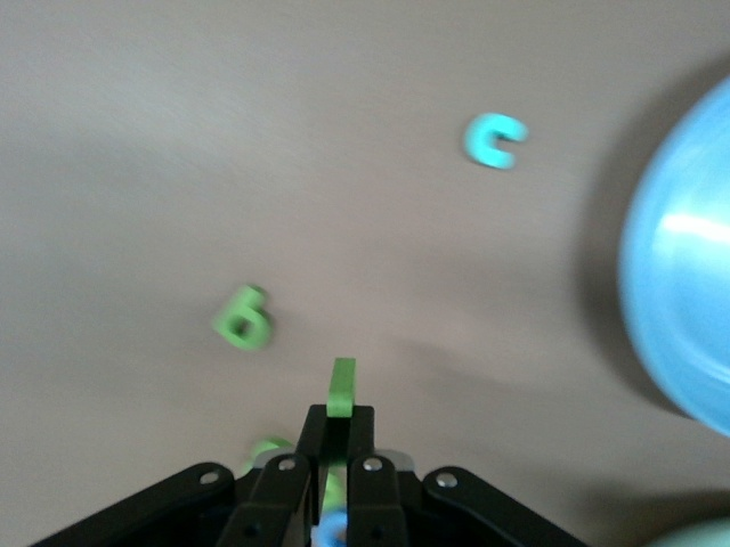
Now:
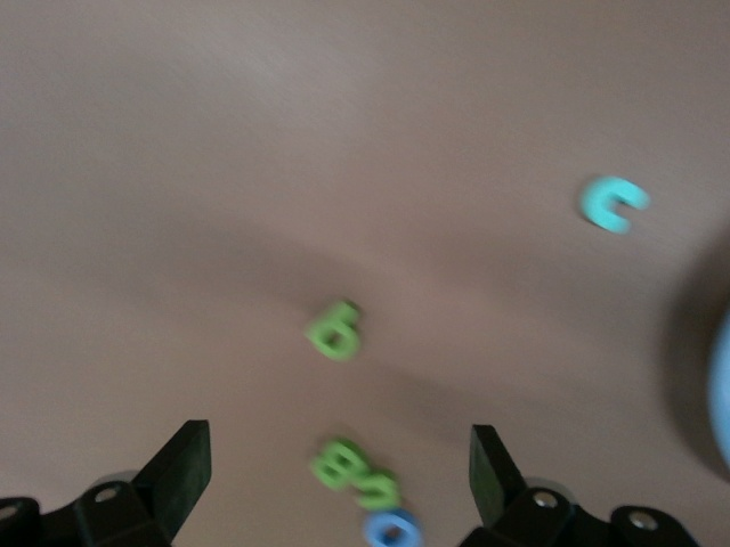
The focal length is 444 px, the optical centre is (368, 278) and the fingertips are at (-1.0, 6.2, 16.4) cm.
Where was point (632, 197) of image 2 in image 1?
[512, 131]
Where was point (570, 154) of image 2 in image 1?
[445, 97]
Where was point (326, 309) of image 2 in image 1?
[231, 297]
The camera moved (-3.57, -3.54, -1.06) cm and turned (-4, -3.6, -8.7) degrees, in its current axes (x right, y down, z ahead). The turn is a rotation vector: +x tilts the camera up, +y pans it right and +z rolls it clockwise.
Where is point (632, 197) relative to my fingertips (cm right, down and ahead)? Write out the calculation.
Same point in image 1: (512, 131)
Lens distortion: small
Without the rotation = (512, 131) rotated by (4, 3.6, 8.7) degrees = (572, 119)
Parallax in y = 119 - 197 = -78 px
Pixels from centre = 119 - 278 = -159 px
Depth = (focal length * move down - pixels from centre * move ahead) / parallax = (444 * (-3.54) - (-159) * (-1.06)) / (-78) = (-1571.76 - 168.54) / (-78) = -1740.3 / (-78) = 22.3 cm
Right of the camera = (x - centre x) * depth / focal length = (632 - 368) * 22.3 / 444 = 13.3 cm
Down from the camera = (y - centre y) * depth / focal length = (197 - 278) * 22.3 / 444 = -4.1 cm
Offset = (right, down, depth) - fingertips = (13.3, -4.1, 22.3) - (-1.0, 6.2, 16.4) = (14.3, -10.3, 5.9) cm
Between the fingers? no
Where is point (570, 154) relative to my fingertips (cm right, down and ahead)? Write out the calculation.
Same point in image 1: (445, 97)
Lens distortion: small
Without the rotation = (445, 97) rotated by (4, 3.6, 8.7) degrees = (507, 73)
Parallax in y = 73 - 154 = -81 px
Pixels from centre = 73 - 278 = -205 px
Depth = (focal length * move down - pixels from centre * move ahead) / parallax = (444 * (-3.54) - (-205) * (-1.06)) / (-81) = (-1571.76 - 217.3) / (-81) = -1789.06 / (-81) = 22.1 cm
Right of the camera = (x - centre x) * depth / focal length = (570 - 368) * 22.1 / 444 = 10.1 cm
Down from the camera = (y - centre y) * depth / focal length = (154 - 278) * 22.1 / 444 = -6.2 cm
Offset = (right, down, depth) - fingertips = (10.1, -6.2, 22.1) - (-1.0, 6.2, 16.4) = (11.1, -12.4, 5.7) cm
Between the fingers? no
